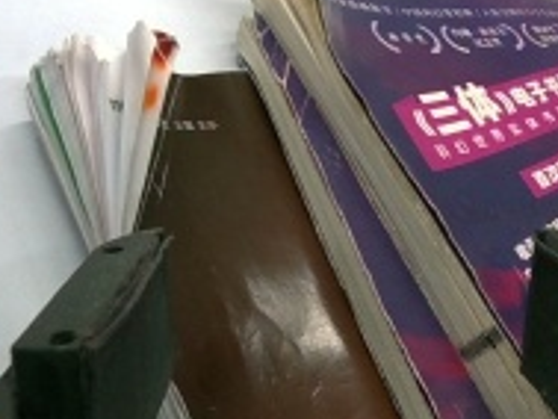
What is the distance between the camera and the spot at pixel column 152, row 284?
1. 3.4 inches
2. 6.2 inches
1
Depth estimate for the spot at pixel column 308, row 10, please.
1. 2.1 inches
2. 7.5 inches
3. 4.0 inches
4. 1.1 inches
2
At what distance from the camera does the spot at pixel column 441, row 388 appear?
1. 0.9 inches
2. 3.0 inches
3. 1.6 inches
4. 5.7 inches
4
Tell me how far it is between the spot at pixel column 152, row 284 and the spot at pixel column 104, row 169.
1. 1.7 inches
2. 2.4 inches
2
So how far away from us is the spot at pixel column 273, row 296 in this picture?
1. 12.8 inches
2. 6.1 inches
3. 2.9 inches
2
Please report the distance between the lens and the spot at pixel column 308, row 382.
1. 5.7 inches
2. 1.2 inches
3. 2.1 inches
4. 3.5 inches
1
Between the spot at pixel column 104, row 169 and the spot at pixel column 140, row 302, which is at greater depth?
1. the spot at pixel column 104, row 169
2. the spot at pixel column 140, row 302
1
